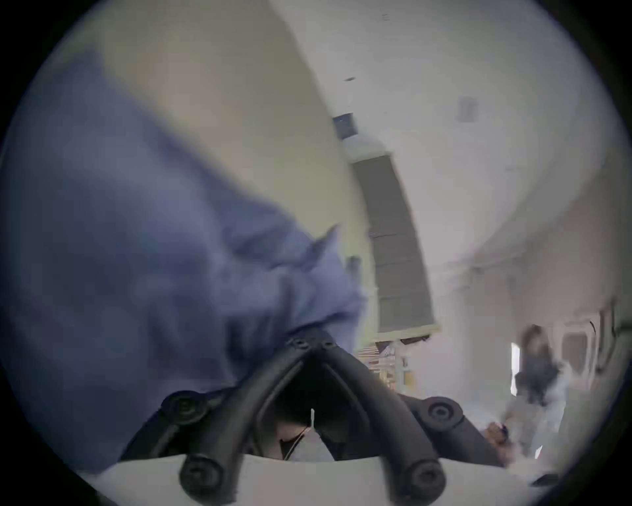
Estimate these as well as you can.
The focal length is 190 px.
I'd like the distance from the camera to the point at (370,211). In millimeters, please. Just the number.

1019

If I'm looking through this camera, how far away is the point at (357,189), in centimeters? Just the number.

102.2

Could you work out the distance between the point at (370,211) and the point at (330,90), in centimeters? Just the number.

75.7

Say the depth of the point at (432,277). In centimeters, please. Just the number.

451.4

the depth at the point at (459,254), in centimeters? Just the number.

350.0

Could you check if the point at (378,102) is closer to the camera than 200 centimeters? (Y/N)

Y

